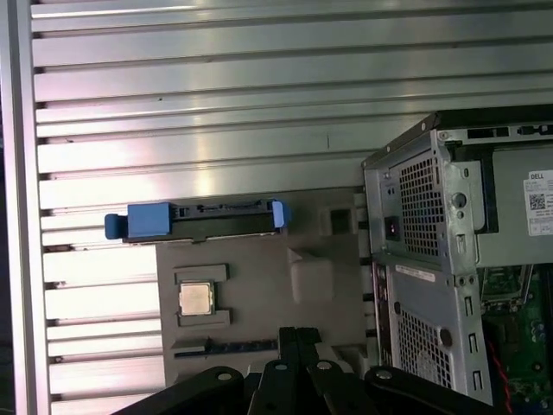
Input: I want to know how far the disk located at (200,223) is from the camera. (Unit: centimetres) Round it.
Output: Approx. 22 cm.
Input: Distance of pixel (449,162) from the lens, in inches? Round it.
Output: Approx. 8 in.
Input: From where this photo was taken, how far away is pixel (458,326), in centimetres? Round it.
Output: Approx. 21 cm.
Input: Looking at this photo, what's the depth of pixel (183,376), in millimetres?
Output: Approx. 355 mm.
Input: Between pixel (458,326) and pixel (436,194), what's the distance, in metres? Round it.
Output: Approx. 0.08 m.
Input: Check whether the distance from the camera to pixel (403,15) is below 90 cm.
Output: Yes.
